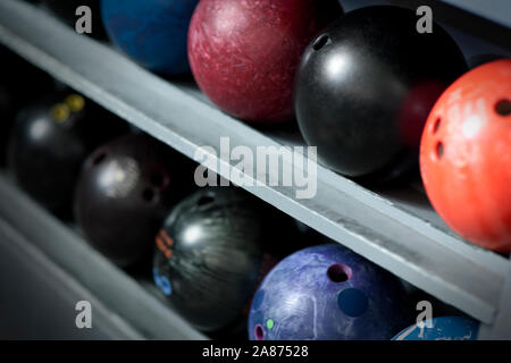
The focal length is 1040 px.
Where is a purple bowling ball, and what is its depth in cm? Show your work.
Pixel: (328, 298)
Edges: (252, 301), (405, 297)
Apparent size = sqrt((405 - 252)^2 + (301 - 297)^2) = 153 px
Actual size ≈ 20.8 cm
Depth = focal length * actual size / apparent size = 1040 * 20.8 / 153 = 141.4 cm
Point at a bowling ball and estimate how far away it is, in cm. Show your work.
Pixel: (373, 90)
Edges: (332, 167), (413, 13)
Apparent size = sqrt((413 - 332)^2 + (167 - 13)^2) = 174 px
Actual size ≈ 21.8 cm
Depth = focal length * actual size / apparent size = 1040 * 21.8 / 174 = 130.3 cm
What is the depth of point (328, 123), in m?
1.316
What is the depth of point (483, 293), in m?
1.187
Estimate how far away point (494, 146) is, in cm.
114.9
